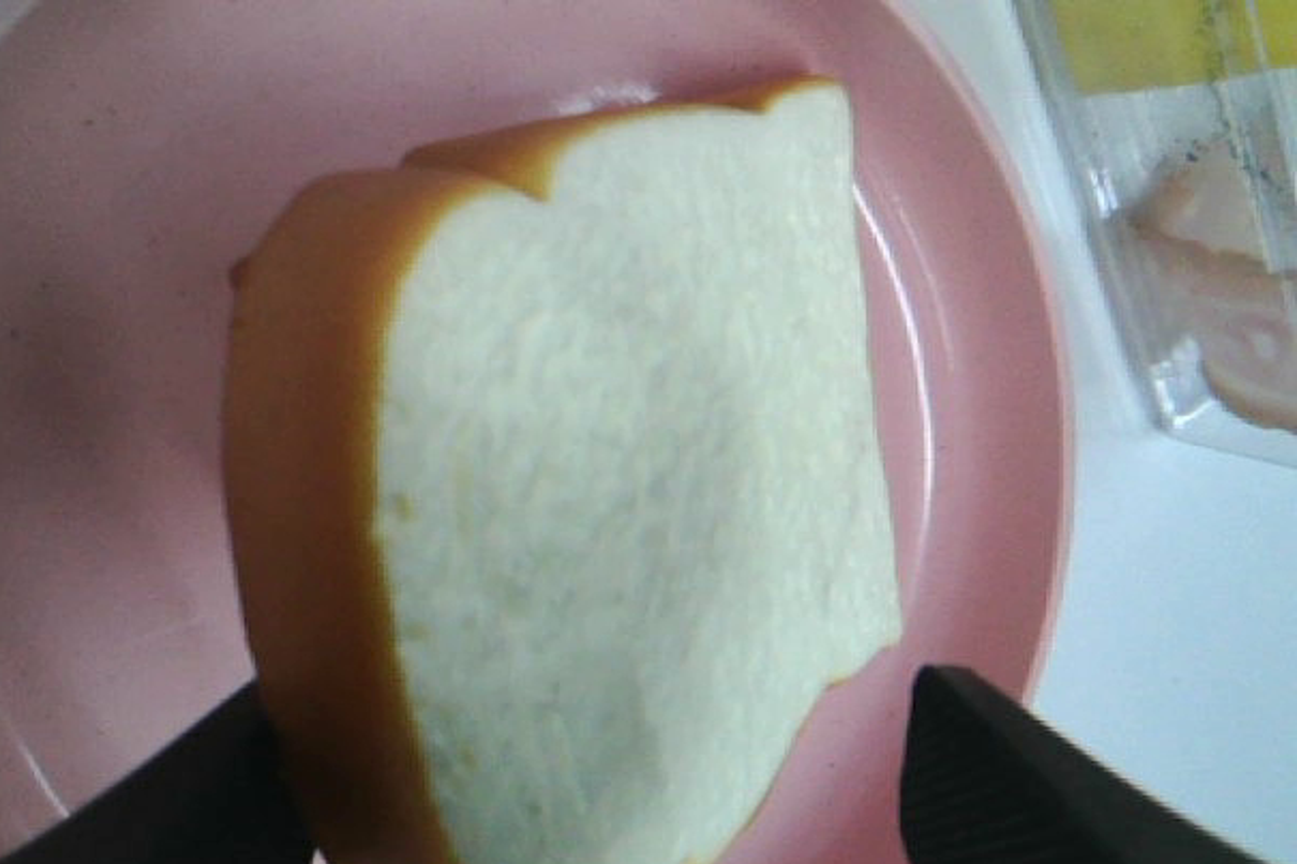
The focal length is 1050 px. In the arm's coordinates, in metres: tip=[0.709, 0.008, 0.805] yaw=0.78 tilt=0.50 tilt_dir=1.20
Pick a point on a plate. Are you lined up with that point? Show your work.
Plate: at (123, 144)
Spot straight below the gripper: (421, 593)
Gap right in the picture: about -0.042 m
Gap up in the picture: about 0.070 m
Picture right, in the arm's axes = (cos(yaw), sin(yaw)) = (cos(0.78), sin(0.78)) = (0.711, 0.703)
Picture up, in the arm's axes = (-sin(yaw), cos(yaw)) = (-0.703, 0.711)
Move = gap right * picture right + gap up * picture up = -0.042 * (0.711, 0.703) + 0.070 * (-0.703, 0.711) = (-0.079, 0.020) m
Goal = tip + move = (0.709, 0.008) + (-0.079, 0.020) = (0.630, 0.028) m
Distance to move = sqrt((-0.079)^2 + 0.020^2) = 0.081 m
Lined up (within 0.02 m)? 0.081 >= 0.02, so no
